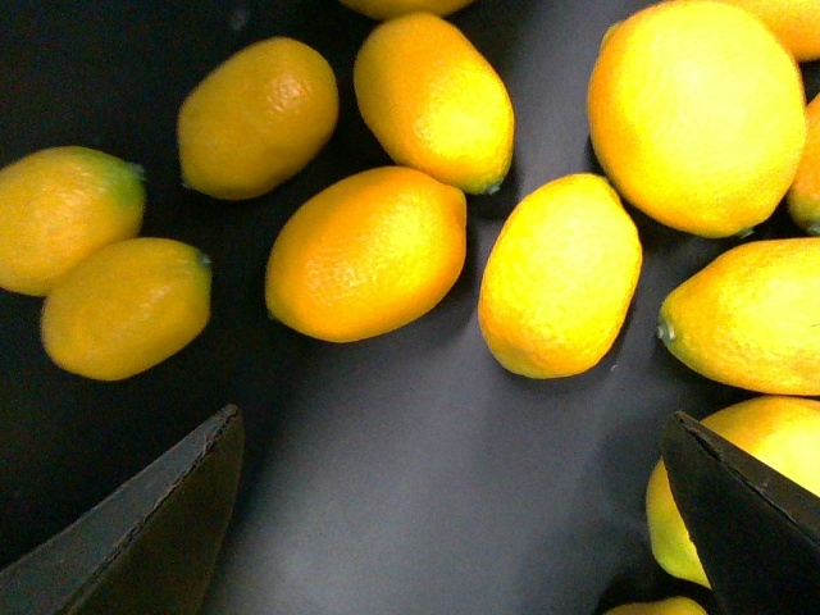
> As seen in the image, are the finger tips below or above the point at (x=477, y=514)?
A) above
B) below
A
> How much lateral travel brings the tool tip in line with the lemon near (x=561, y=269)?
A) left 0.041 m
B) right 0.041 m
B
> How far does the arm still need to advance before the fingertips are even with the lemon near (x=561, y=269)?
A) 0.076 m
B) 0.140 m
A
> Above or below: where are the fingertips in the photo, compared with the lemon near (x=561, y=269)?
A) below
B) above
A
